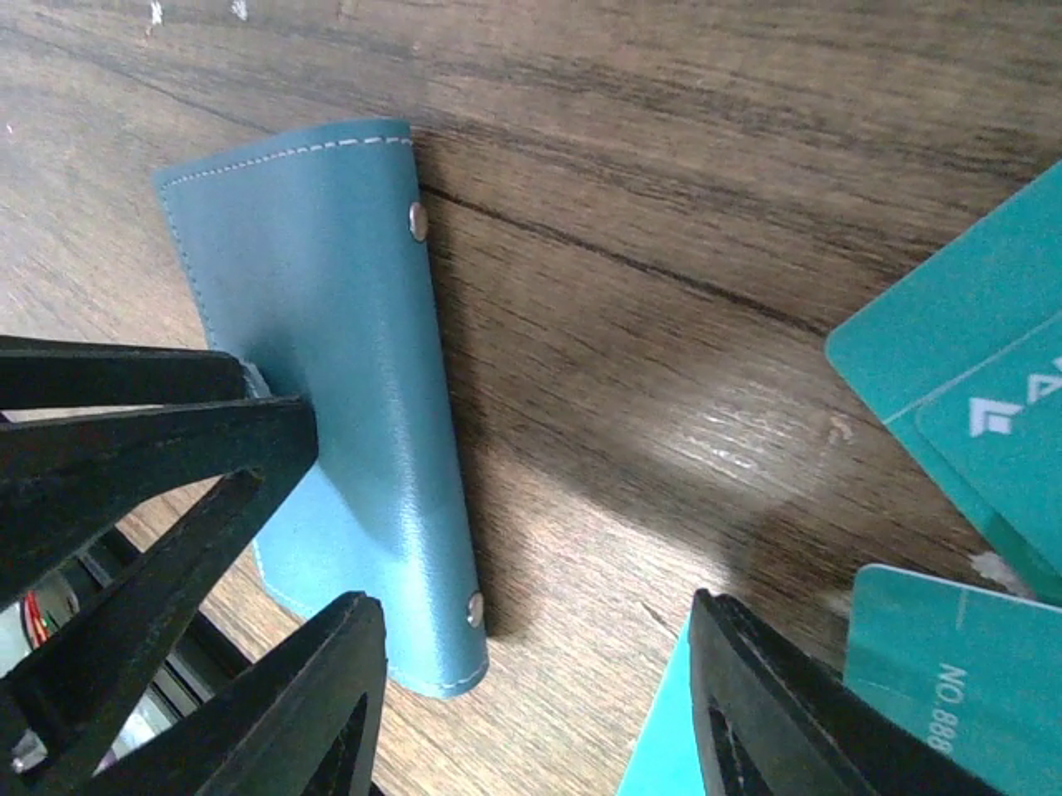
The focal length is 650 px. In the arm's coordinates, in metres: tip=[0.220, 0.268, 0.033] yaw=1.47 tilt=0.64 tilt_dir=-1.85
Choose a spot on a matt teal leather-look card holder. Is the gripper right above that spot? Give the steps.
Matt teal leather-look card holder: at (304, 257)
Going straight down, the gripper lands at: (613, 564)
Gap right in the image ≈ -0.049 m
Gap up in the image ≈ 0.051 m
Image right, in the arm's axes = (cos(yaw), sin(yaw)) = (cos(1.47), sin(1.47)) = (0.101, 0.995)
Image up, in the arm's axes = (-sin(yaw), cos(yaw)) = (-0.995, 0.101)
Move = gap right · image right + gap up · image up = -0.049 · (0.101, 0.995) + 0.051 · (-0.995, 0.101) = (-0.056, -0.044) m
New position = tip + move = (0.220, 0.268) + (-0.056, -0.044) = (0.164, 0.224) m
Length of the move = √((-0.056)² + (-0.044)²) = 0.071 m
Lined up (within 0.02 m)? 0.071 ≥ 0.02, so no
